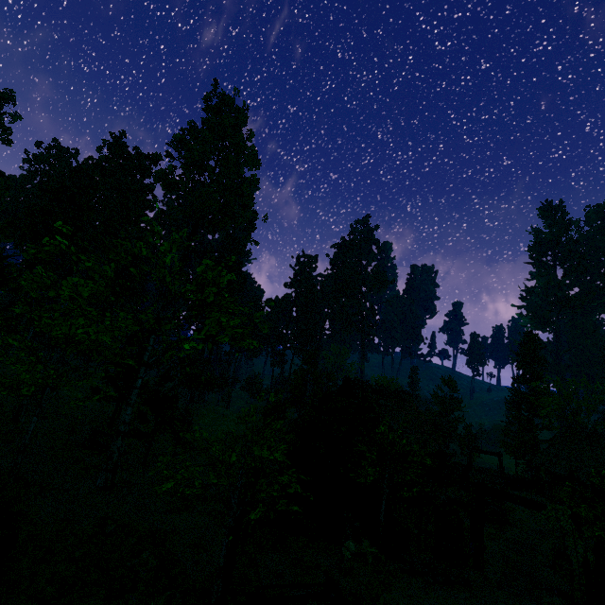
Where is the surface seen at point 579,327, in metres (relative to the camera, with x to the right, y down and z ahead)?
(66.32, 5.99, 72.31)

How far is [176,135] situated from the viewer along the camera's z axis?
43562 millimetres

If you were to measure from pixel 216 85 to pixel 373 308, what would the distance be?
5743 centimetres

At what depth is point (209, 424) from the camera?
37312 millimetres

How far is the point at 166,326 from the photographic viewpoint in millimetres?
10914

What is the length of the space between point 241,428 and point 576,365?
255 ft

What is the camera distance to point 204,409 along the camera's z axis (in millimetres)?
43031

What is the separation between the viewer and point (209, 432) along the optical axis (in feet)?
109

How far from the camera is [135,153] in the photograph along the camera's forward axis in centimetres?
5066

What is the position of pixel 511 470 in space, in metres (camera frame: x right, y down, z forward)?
(38.98, 31.24, 56.31)

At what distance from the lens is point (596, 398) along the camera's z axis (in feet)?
121

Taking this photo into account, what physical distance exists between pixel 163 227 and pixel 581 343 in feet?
331

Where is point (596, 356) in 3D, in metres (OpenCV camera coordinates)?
(67.41, 12.44, 69.25)

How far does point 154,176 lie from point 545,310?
3653 inches

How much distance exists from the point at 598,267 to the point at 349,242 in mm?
64114

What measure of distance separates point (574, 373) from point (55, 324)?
95.1 meters

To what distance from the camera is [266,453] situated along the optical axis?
25.0 feet

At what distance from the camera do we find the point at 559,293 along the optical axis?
77.3 m
